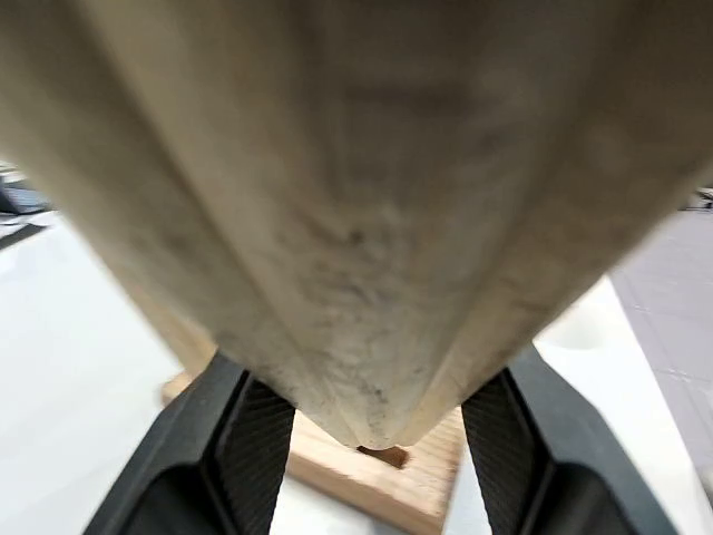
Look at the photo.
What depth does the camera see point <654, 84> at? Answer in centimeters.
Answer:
The camera is 2.9 centimeters from point <654, 84>.
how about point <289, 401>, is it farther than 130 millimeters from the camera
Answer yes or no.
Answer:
No.
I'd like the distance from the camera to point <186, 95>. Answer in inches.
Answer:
1.2 inches.
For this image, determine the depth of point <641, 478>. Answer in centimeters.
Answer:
The depth is 4.8 centimeters.
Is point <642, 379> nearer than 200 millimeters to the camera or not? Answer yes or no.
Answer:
No.
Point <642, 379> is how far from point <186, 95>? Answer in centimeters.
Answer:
approx 41.1 centimeters
